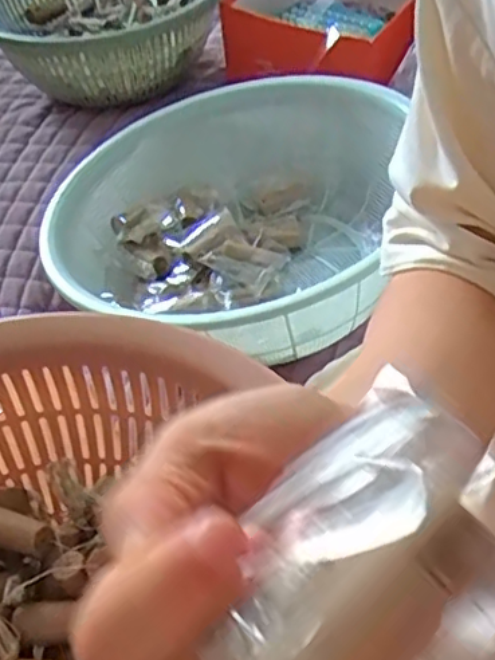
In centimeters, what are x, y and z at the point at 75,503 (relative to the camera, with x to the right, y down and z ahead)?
(-8.7, 8.9, 38.4)

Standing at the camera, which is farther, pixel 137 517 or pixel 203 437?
pixel 203 437

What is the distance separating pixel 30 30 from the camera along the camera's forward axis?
90.7 centimetres

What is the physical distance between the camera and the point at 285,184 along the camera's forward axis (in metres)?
0.757

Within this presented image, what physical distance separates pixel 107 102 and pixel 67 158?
8.6 cm

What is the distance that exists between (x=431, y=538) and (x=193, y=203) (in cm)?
65.0

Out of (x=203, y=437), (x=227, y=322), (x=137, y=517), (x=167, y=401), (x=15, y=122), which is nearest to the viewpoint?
(x=137, y=517)

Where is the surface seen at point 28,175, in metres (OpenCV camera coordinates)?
(-0.231, -0.163, 0.827)

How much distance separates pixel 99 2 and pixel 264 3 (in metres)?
0.199

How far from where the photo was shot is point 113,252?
2.285 feet

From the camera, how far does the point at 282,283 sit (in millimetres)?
674

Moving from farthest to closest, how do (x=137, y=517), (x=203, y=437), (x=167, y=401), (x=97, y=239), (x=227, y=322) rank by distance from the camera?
(x=97, y=239) → (x=227, y=322) → (x=167, y=401) → (x=203, y=437) → (x=137, y=517)

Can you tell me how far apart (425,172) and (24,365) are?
21.0cm

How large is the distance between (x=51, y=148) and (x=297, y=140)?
274 mm

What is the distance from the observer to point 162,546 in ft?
0.453

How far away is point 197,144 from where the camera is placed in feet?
2.435

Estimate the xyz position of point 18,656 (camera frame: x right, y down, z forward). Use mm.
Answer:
(-101, 144, 330)

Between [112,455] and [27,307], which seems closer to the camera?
[112,455]

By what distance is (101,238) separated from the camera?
69.3cm

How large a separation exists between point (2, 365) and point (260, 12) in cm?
63.3

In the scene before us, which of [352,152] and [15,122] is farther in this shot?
[15,122]

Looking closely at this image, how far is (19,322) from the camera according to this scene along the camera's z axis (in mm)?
374

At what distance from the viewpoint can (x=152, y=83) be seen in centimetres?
83.7
